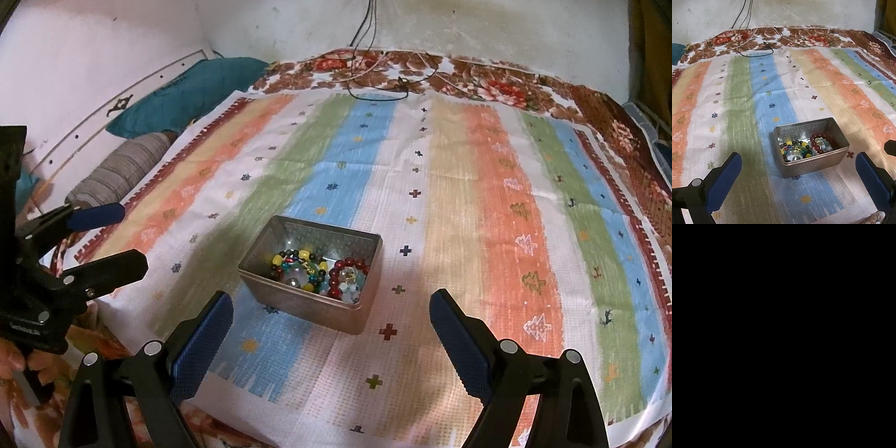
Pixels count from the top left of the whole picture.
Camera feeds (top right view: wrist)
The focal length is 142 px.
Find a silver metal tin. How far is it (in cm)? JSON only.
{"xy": [814, 165], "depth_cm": 26.7}
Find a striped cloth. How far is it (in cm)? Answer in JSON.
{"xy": [755, 105], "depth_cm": 42.4}
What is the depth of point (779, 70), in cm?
58.2
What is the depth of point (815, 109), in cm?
42.8
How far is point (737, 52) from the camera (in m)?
0.712
